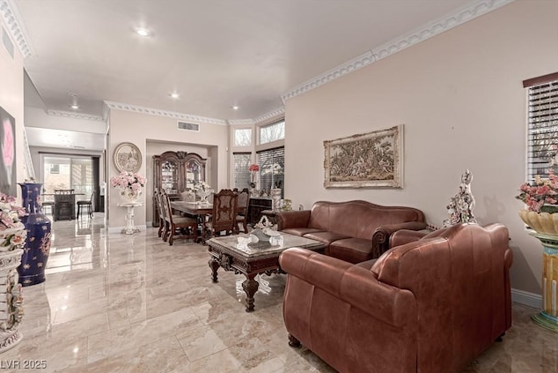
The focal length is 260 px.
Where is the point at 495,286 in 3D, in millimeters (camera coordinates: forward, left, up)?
(1789, -1465, -674)

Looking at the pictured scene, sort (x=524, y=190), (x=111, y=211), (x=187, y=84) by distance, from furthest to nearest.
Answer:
(x=111, y=211)
(x=187, y=84)
(x=524, y=190)

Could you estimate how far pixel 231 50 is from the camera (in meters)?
3.86

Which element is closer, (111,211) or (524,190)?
(524,190)

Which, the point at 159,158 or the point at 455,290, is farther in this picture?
the point at 159,158

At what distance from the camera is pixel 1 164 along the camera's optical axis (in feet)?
9.34

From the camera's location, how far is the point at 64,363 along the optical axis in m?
1.74

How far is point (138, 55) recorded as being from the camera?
13.2 feet

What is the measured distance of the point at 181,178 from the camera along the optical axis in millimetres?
7696

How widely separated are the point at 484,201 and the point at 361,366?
8.08ft

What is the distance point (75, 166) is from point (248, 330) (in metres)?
13.3

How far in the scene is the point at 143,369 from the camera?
5.51 ft

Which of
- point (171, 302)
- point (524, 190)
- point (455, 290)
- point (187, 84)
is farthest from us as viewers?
point (187, 84)

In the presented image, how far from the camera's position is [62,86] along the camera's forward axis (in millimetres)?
5287

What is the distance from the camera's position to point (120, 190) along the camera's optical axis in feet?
20.6

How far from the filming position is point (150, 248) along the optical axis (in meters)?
4.92

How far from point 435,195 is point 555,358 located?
1832mm

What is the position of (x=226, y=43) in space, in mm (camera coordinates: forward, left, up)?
(3670, 734, 1995)

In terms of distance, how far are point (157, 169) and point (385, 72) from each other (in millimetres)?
6232

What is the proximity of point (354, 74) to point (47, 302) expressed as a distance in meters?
4.94

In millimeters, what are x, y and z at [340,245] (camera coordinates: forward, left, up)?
(3259, -756, -729)

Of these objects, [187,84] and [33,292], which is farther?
[187,84]

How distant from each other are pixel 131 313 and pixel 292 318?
5.24 feet
